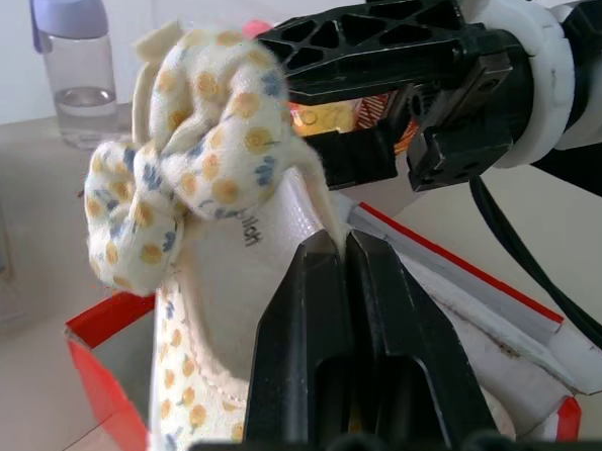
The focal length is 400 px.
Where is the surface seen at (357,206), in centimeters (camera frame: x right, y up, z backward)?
(4.5, 1.5, -31.4)

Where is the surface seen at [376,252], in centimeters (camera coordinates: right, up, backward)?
(1.5, -0.5, -7.8)

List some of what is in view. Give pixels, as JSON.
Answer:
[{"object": "bow", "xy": [184, 153]}]

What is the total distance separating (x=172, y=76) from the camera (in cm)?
8.7

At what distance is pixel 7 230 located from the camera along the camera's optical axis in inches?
12.67

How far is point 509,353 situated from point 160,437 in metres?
0.19

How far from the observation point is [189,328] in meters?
0.11

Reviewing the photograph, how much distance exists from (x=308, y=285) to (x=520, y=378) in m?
0.20

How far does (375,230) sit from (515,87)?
182mm

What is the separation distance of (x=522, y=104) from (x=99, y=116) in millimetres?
419

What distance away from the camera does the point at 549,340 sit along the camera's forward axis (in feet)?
0.81

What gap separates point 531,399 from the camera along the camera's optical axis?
0.690 ft

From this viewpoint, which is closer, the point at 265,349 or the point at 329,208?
the point at 265,349

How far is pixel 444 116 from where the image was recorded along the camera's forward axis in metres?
0.13

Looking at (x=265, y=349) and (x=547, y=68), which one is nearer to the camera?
(x=265, y=349)

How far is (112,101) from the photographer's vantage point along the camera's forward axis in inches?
16.66

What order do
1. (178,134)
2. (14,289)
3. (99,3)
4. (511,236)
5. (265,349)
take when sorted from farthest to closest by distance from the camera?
(99,3)
(14,289)
(511,236)
(178,134)
(265,349)

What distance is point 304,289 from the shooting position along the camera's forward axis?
69 millimetres
